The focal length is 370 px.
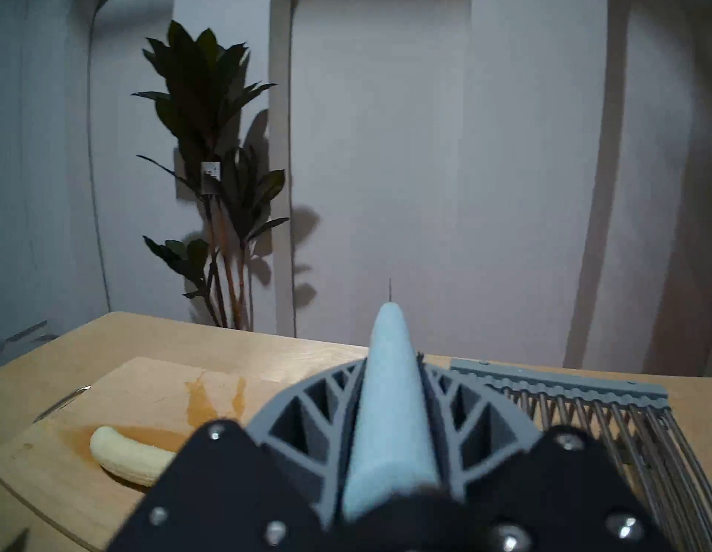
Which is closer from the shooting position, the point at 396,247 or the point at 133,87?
the point at 396,247

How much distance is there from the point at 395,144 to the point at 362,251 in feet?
1.680

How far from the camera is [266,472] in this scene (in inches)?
2.62

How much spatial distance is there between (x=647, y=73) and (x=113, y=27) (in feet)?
8.750

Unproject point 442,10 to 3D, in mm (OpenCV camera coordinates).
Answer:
(341, -1098, 1349)

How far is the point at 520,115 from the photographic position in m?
1.222

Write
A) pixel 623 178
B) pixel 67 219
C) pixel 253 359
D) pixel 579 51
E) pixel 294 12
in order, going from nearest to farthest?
pixel 253 359 < pixel 579 51 < pixel 623 178 < pixel 294 12 < pixel 67 219

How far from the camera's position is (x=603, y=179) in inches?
53.51

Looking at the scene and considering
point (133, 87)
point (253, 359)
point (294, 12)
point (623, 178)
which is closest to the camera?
point (253, 359)

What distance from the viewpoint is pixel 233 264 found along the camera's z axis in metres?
1.663

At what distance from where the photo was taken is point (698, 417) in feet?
1.193

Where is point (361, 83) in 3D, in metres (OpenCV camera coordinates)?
(0.012, -0.839, 1.524)

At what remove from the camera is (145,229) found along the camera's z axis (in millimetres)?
2018

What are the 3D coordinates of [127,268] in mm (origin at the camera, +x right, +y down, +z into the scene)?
(-1368, -37, 2142)

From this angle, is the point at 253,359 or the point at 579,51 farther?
the point at 579,51

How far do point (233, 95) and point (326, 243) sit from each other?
76.3 centimetres

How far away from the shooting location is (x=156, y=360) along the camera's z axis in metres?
0.502

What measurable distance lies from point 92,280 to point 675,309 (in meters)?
3.194

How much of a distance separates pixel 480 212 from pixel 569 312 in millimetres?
550

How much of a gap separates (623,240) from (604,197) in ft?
0.681

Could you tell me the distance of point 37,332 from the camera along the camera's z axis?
2233 millimetres

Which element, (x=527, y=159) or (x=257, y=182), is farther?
(x=257, y=182)

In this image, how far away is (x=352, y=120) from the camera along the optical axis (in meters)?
1.579
